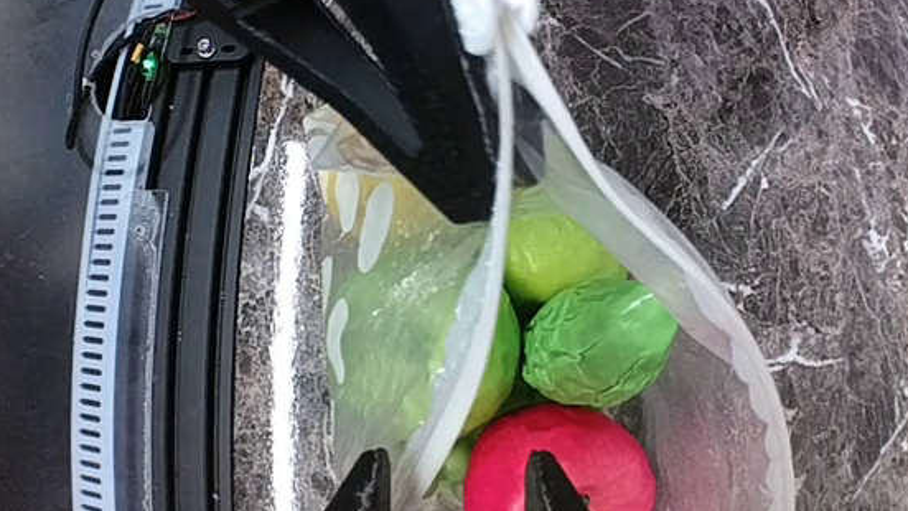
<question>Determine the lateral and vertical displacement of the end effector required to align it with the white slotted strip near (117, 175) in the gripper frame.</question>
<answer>It's 9.7 in left and 2.3 in down.</answer>
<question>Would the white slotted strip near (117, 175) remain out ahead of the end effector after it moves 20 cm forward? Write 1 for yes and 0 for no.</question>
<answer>1</answer>
